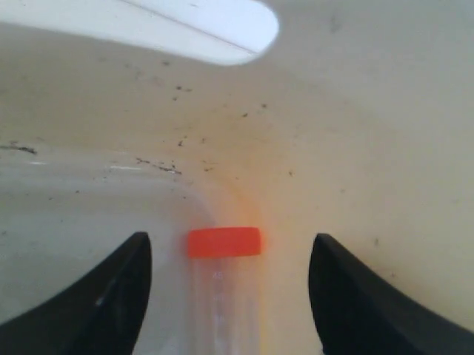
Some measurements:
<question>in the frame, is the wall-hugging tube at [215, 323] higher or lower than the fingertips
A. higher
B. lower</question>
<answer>B</answer>
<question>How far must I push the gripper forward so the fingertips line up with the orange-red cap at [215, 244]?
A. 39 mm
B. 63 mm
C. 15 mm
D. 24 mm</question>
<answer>A</answer>
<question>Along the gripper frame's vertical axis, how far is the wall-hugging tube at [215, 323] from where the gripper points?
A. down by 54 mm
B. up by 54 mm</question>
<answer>A</answer>
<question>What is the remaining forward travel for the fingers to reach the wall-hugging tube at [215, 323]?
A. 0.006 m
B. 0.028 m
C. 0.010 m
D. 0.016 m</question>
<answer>B</answer>
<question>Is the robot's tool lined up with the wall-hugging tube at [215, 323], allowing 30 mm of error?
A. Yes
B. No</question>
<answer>B</answer>
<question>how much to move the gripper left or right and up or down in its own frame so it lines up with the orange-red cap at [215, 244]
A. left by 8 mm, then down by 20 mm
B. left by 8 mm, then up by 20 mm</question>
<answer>A</answer>
